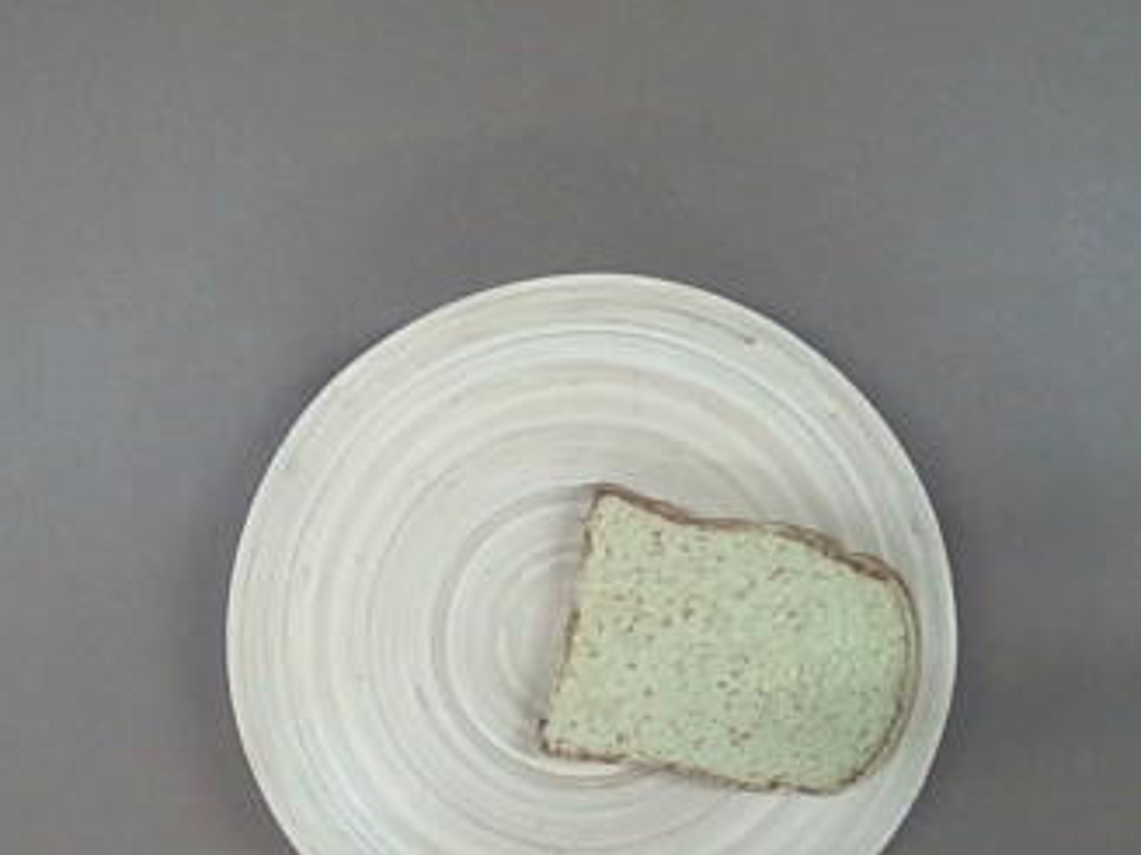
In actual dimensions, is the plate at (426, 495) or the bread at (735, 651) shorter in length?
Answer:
the bread
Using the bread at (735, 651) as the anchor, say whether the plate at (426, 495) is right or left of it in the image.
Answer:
left
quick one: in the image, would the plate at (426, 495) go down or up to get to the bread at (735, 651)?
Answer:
down
